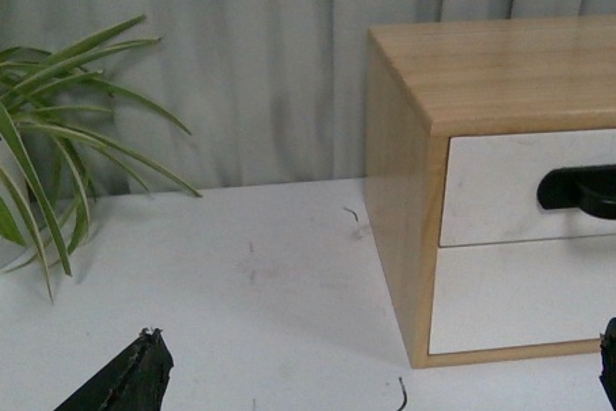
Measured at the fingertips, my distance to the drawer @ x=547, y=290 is 13.0 in.
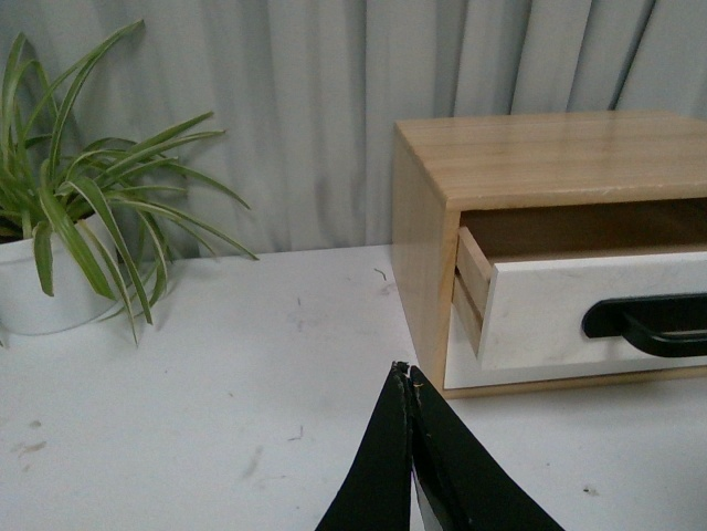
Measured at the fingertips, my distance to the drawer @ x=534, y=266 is 7.4 in.
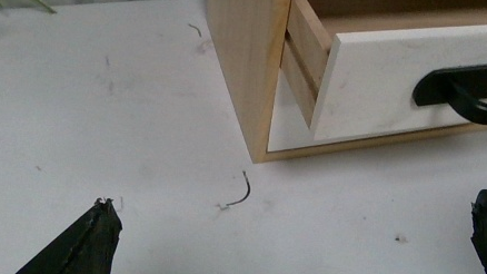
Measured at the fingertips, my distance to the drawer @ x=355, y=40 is 6.4 in.
